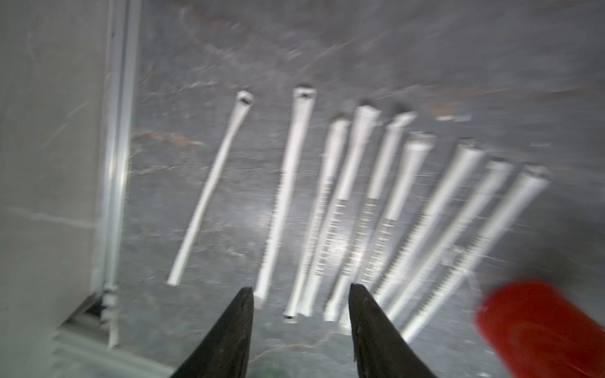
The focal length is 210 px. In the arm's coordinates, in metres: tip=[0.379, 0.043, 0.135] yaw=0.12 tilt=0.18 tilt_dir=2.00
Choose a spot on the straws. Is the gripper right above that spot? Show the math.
Straws: at (346, 186)
Going straight down, the gripper lands at: (308, 194)
Error right in the image ~ 0.037 m
Error up in the image ~ 0.010 m
Image right, in the arm's axes = (cos(yaw), sin(yaw)) = (cos(0.12), sin(0.12)) = (0.993, 0.120)
Image up, in the arm's axes = (-sin(yaw), cos(yaw)) = (-0.120, 0.993)
Move = error right * image right + error up * image up = 0.037 * (0.993, 0.120) + 0.010 * (-0.120, 0.993) = (0.036, 0.014) m
Target = tip + move = (0.379, 0.043) + (0.036, 0.014) = (0.415, 0.057) m
Distance to move = sqrt(0.036**2 + 0.014**2) = 0.039 m
Lined up (within 0.02 m)? 0.039 >= 0.02, so no
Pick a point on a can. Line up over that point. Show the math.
Can: at (539, 327)
Going straight down, the gripper lands at: (308, 194)
Error right in the image ~ 0.213 m
Error up in the image ~ -0.100 m
Image right, in the arm's axes = (cos(yaw), sin(yaw)) = (cos(0.12), sin(0.12)) = (0.993, 0.120)
Image up, in the arm's axes = (-sin(yaw), cos(yaw)) = (-0.120, 0.993)
Move = error right * image right + error up * image up = 0.213 * (0.993, 0.120) + (-0.100) * (-0.120, 0.993) = (0.224, -0.074) m
Target = tip + move = (0.379, 0.043) + (0.224, -0.074) = (0.603, -0.031) m
Distance to move = sqrt(0.224**2 + (-0.074)**2) = 0.236 m
Lined up already (within 0.02 m)? 0.236 >= 0.02, so no
